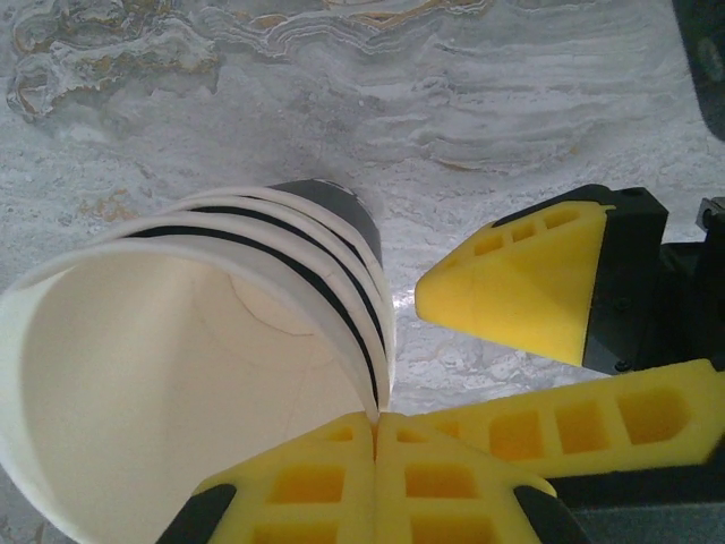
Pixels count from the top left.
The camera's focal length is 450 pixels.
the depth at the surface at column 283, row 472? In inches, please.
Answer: It's roughly 2.7 in from the lens.
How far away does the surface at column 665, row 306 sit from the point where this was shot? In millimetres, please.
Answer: I'd estimate 140 mm.
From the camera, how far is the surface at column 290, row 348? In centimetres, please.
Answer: Somewhere near 16.0 cm.
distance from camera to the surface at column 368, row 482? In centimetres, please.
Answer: Its depth is about 6.3 cm.
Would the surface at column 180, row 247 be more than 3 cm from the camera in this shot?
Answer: yep
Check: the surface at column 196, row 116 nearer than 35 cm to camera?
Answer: yep
